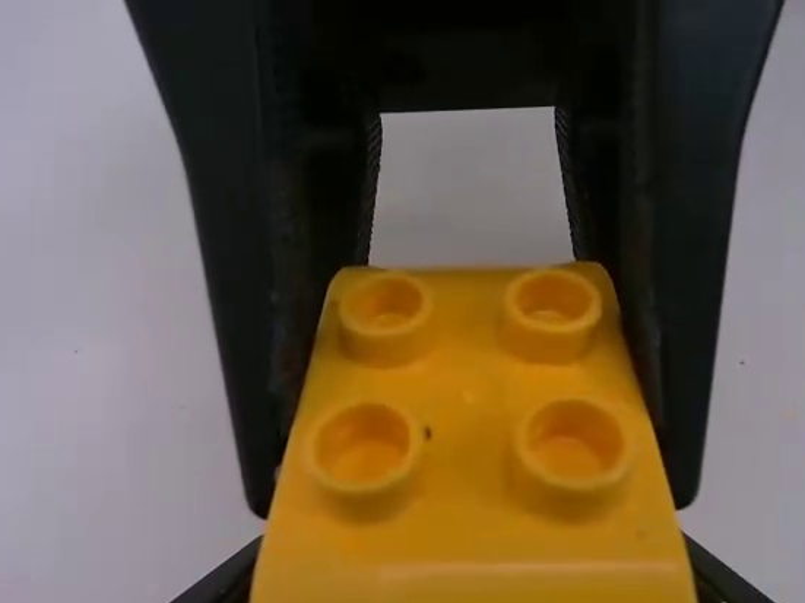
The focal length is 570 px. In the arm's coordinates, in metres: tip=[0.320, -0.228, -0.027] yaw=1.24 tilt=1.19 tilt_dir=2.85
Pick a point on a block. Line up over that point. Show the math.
Block: at (459, 380)
Going straight down, the gripper lands at: (466, 562)
Gap right in the image ≈ 0.002 m
Gap up in the image ≈ 0.003 m
Image right, in the arm's axes = (cos(yaw), sin(yaw)) = (cos(1.24), sin(1.24)) = (0.325, 0.946)
Image up, in the arm's axes = (-sin(yaw), cos(yaw)) = (-0.946, 0.325)
Move = gap right × image right + gap up × image up = 0.002 × (0.325, 0.946) + 0.003 × (-0.946, 0.325) = (-0.002, 0.003) m
Goal = tip + move = (0.320, -0.228) + (-0.002, 0.003) = (0.318, -0.225) m
Length of the move = √((-0.002)² + 0.003²) = 0.004 m
Lined up before moving (within 0.02 m)? 0.004 < 0.02, so yes
